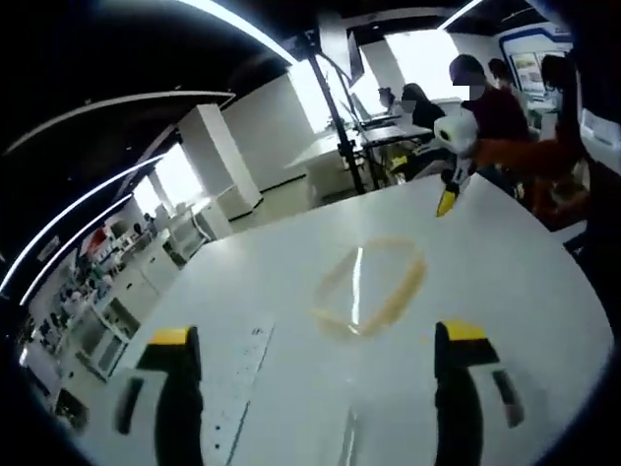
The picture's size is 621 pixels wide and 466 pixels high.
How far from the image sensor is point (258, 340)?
0.326 metres

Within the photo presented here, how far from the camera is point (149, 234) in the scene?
3124 millimetres

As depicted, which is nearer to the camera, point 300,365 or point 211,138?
point 300,365

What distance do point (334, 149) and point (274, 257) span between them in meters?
1.714

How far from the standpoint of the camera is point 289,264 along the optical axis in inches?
19.74

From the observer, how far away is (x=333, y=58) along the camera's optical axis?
1.664 feet

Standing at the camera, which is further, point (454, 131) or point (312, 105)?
point (312, 105)

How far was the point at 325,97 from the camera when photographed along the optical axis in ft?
2.359

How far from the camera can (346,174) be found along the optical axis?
2533mm

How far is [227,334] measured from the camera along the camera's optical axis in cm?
36.4

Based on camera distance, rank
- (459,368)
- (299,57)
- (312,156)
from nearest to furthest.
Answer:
(459,368) → (312,156) → (299,57)

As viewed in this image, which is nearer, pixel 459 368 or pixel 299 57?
pixel 459 368

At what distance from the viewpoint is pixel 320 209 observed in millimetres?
723

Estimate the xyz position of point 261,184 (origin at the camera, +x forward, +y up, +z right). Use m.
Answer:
(5.196, 1.252, -1.284)

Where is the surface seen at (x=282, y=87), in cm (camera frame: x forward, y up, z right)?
(393.8, 339.1, -66.1)

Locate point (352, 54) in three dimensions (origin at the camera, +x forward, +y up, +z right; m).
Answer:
(0.992, 1.206, 0.279)

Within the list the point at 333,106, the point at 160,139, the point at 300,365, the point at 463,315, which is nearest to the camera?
the point at 463,315

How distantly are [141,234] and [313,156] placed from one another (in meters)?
3.739

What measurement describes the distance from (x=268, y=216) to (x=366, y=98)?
3.322 metres

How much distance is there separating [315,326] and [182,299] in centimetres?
50.2

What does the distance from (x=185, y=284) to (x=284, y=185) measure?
4.630 m

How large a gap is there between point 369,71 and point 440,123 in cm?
471.2

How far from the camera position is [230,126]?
4.516 m
